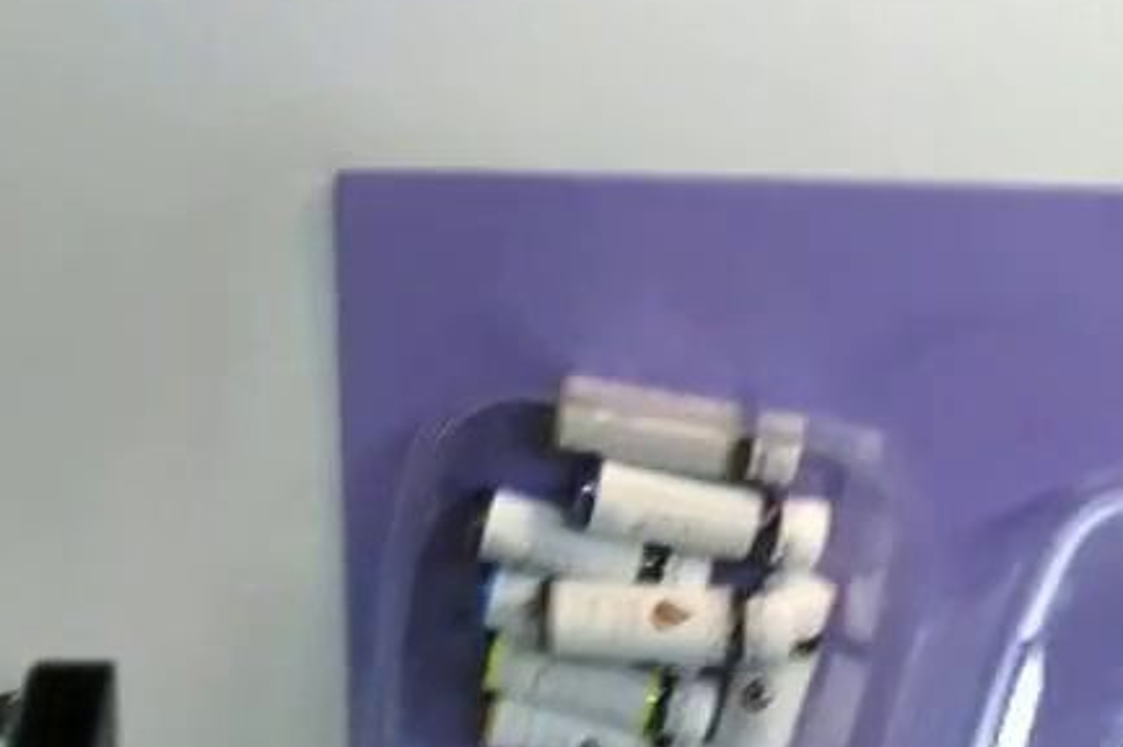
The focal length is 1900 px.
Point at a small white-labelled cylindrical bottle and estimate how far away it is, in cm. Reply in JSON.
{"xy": [644, 504], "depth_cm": 59.7}
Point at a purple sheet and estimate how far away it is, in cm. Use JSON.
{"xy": [1059, 335], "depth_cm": 56.8}
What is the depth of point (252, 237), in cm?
61.5
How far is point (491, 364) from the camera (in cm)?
61.4
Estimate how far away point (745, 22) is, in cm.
55.1
